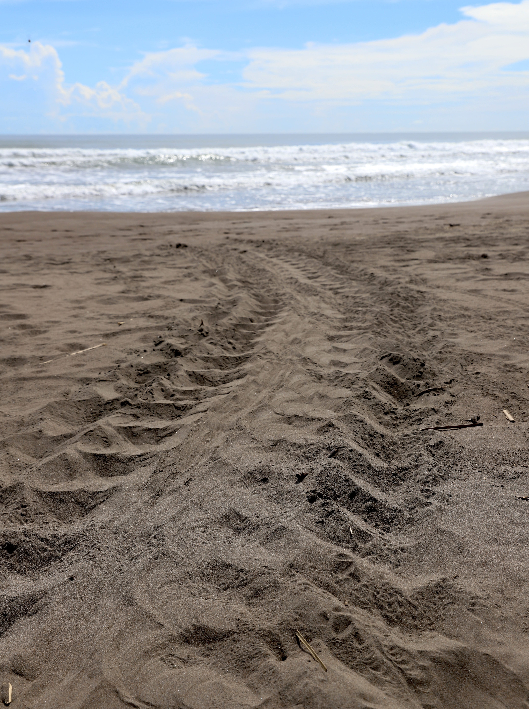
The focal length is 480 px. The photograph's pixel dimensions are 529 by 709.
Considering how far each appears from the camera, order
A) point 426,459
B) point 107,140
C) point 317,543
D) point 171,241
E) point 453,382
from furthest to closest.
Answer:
point 107,140
point 171,241
point 453,382
point 426,459
point 317,543

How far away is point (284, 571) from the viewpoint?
1745 mm

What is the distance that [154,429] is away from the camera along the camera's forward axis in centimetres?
280

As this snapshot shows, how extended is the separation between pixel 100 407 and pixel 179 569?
153 cm

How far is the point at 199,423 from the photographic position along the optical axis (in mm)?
2820

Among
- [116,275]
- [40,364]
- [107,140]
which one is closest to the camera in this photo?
[40,364]

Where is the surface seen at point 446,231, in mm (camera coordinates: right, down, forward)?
(3082, -2089, 8078)

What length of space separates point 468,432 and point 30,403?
2.73 m

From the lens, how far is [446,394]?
9.85ft

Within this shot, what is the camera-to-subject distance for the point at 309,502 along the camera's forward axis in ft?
6.85

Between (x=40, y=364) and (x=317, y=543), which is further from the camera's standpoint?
(x=40, y=364)

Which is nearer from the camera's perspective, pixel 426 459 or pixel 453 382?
pixel 426 459

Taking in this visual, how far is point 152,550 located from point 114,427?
40.8 inches

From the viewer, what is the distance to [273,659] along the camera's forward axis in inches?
57.8

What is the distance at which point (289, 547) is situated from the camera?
1852mm

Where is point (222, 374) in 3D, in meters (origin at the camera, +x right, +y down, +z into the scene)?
(-0.30, 0.15, 3.45)

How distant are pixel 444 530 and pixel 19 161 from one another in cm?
2735

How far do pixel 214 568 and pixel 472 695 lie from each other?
3.04ft

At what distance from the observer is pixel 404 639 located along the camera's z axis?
4.95 ft

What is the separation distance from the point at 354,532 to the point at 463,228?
7.62 meters

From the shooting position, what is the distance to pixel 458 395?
9.78ft

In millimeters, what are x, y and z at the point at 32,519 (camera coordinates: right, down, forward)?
(-1075, 764, 2211)
